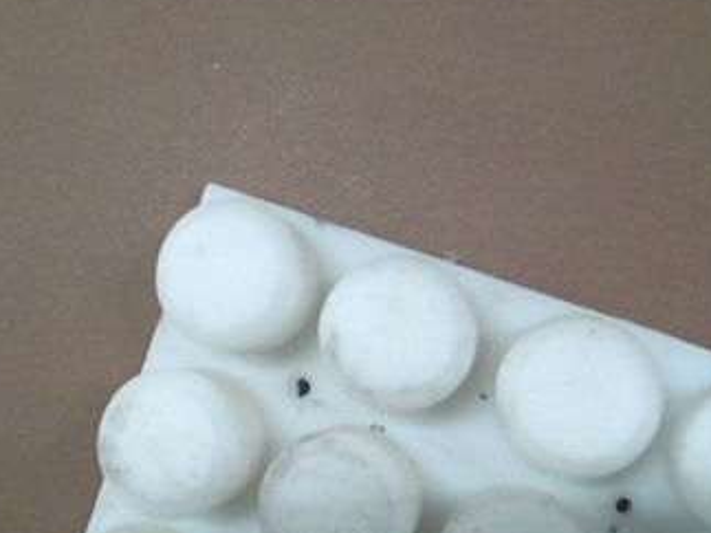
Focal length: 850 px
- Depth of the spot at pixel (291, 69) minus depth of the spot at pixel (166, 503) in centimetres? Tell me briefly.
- by 3.3 centimeters
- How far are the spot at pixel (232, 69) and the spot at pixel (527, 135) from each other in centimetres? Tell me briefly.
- Around 6.3 centimeters, point to point.
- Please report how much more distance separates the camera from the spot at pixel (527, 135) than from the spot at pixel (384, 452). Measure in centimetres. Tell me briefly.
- Close to 2.6 centimeters.
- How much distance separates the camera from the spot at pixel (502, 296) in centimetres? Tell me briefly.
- Estimated at 15.9 centimeters.
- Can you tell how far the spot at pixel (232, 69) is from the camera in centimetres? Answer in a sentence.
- Its depth is about 18.1 centimeters.
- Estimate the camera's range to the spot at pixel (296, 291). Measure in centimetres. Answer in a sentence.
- That's 15.0 centimeters.
